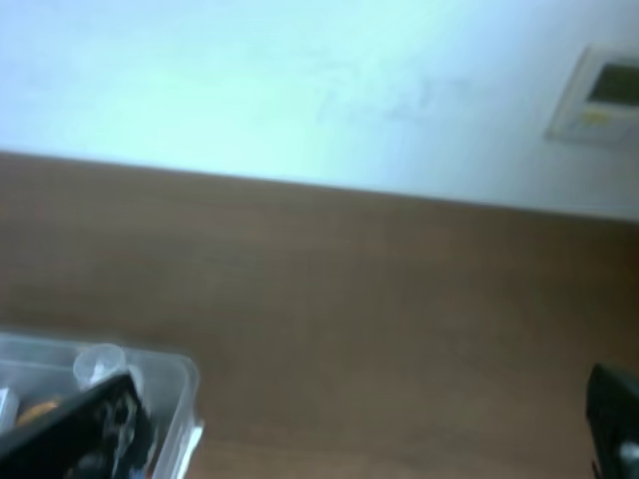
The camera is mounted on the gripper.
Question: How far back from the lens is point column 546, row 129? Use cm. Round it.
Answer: 60 centimetres

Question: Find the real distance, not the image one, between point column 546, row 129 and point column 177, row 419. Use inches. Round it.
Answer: 23 inches

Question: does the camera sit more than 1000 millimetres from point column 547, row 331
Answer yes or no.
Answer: no

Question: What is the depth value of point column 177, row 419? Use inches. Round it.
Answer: 12 inches

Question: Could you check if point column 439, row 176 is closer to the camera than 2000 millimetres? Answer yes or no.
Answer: yes

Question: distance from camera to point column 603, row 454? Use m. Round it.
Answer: 0.08 metres

